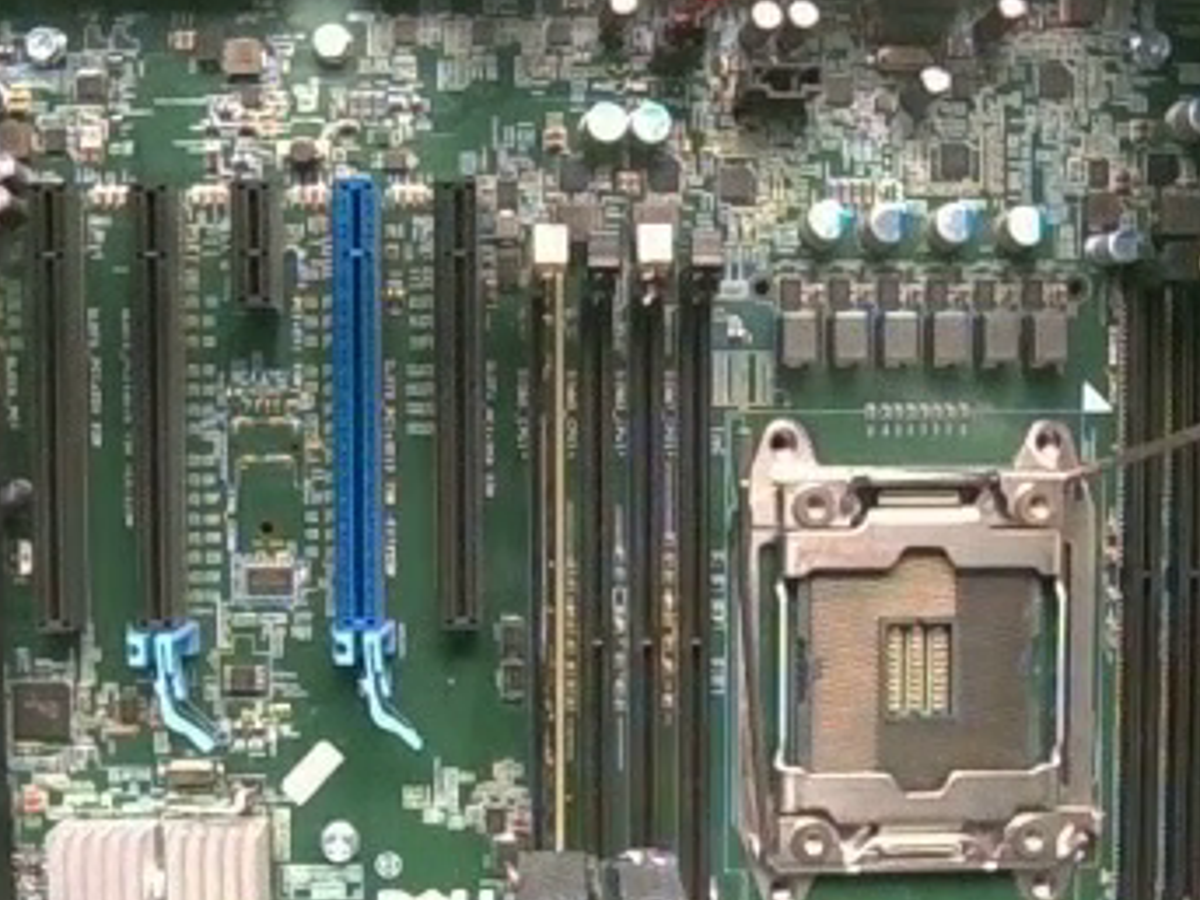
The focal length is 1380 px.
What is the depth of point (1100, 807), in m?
0.292
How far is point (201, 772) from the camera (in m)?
0.283
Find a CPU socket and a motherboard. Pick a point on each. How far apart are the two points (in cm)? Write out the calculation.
CPU socket: at (914, 660), depth ≈ 28.9 cm
Motherboard: at (565, 397), depth ≈ 28.3 cm
Gap across the image ≈ 9.2 cm
Depth gap = 28.9 - 28.3 = 0.6 cm
Straight-line distance = √(gap across the image² + depth gap²) = √(9.2² + 0.6²) = 9.2 cm
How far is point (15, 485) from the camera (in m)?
0.277
